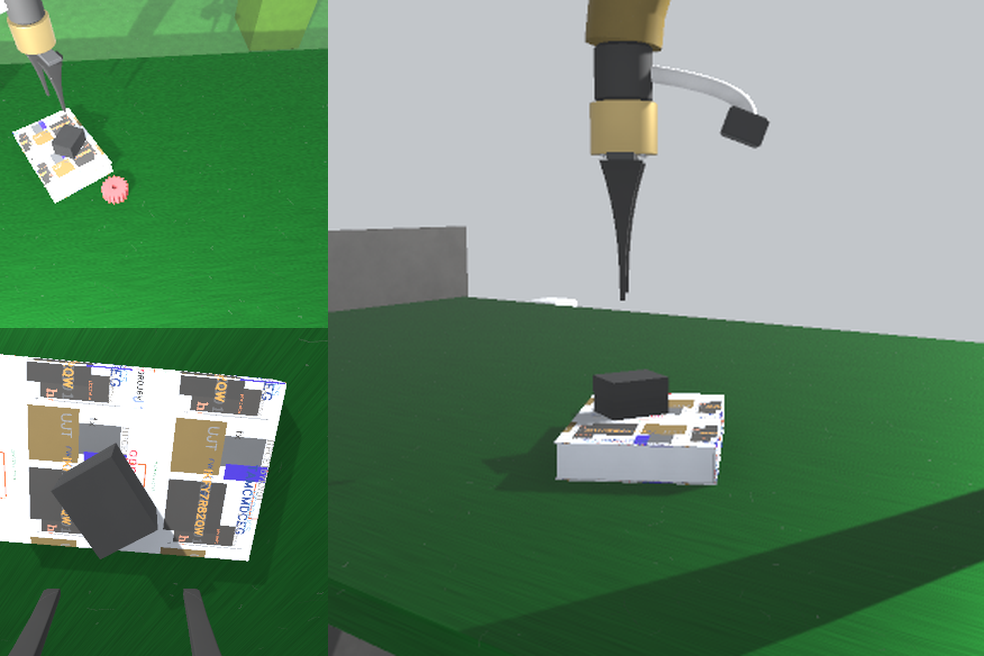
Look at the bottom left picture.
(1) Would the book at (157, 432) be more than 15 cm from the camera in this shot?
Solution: yes
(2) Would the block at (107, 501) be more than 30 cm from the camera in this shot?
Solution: no
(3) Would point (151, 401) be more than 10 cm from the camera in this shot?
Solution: yes
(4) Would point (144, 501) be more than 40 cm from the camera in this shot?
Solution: no
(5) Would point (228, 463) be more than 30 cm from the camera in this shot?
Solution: no
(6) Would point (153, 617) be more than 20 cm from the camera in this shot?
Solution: yes
